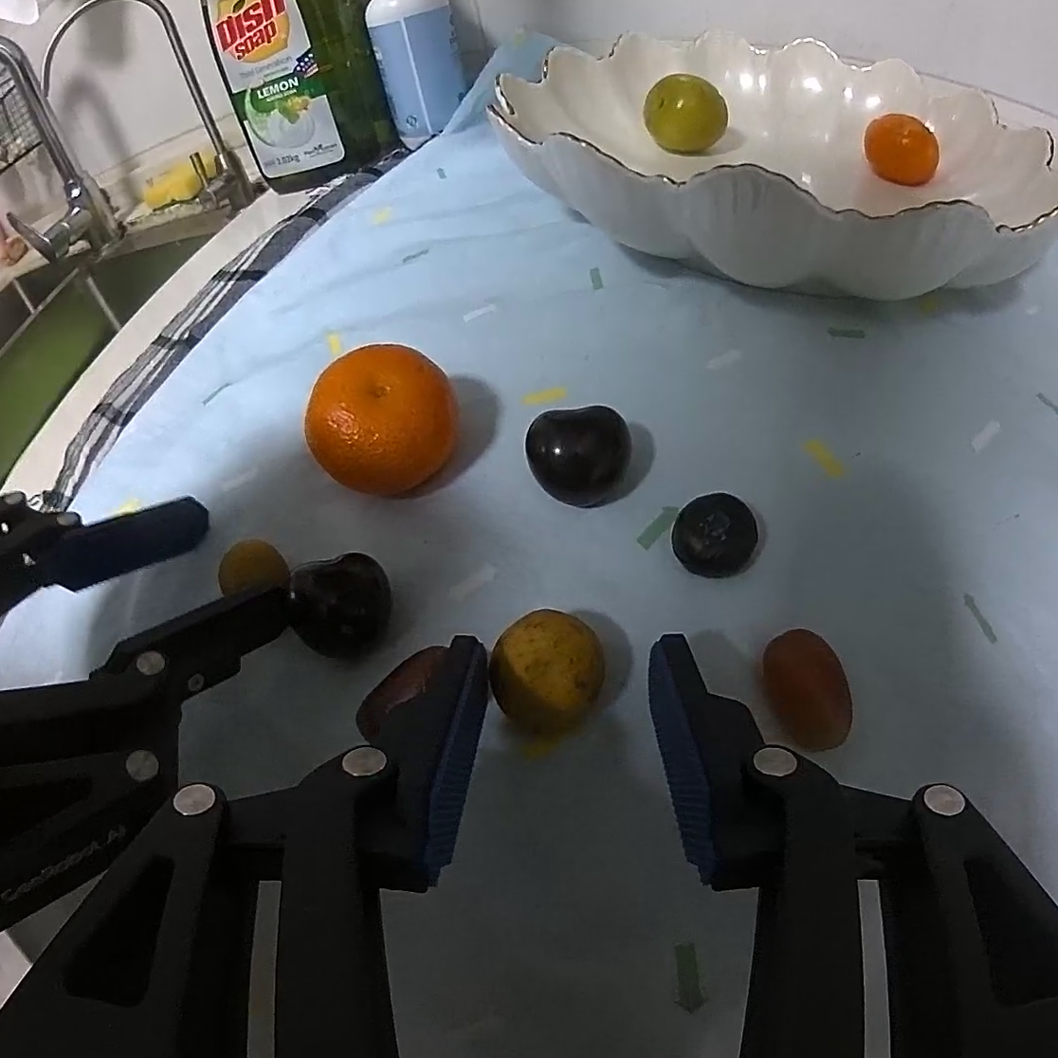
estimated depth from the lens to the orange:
15 cm
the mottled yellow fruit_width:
3 cm
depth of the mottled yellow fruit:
12 cm
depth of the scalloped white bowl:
17 cm
